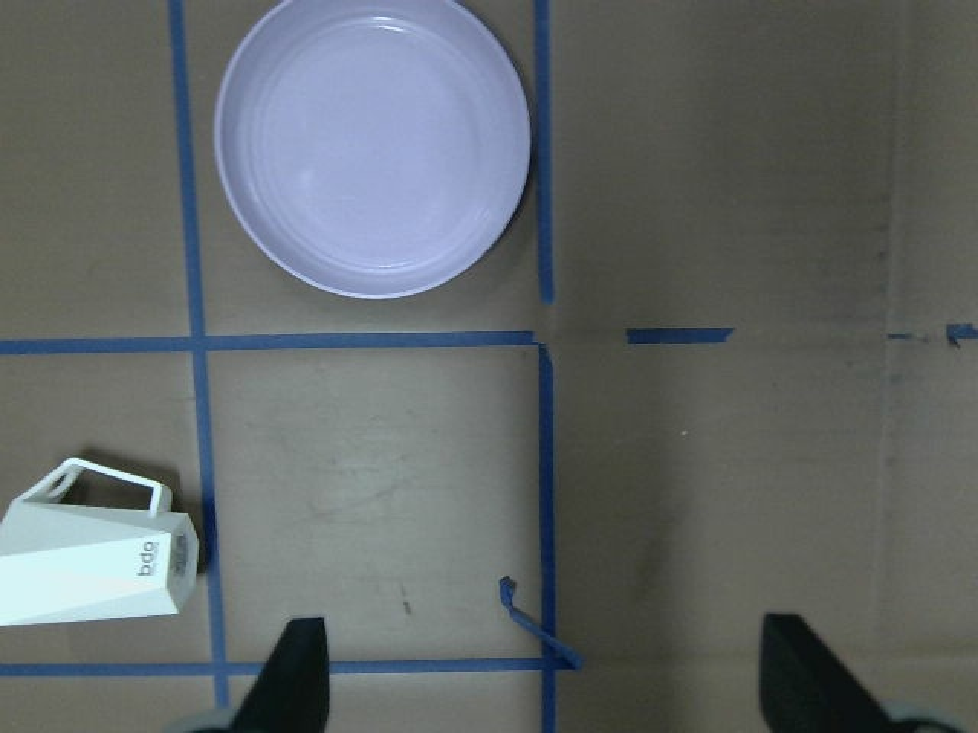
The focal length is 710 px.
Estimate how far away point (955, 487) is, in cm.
50.5
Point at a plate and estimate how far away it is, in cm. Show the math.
Location: (372, 121)
Edge pixels: (216, 149), (529, 149)
Size in the image = 529 - 216 = 313 px
Real size ≈ 19.9 cm
Depth = focal length × real size / size in the image = 710 × 19.9 / 313 = 45.1 cm
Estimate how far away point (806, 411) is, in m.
0.50
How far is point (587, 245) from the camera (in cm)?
48.1
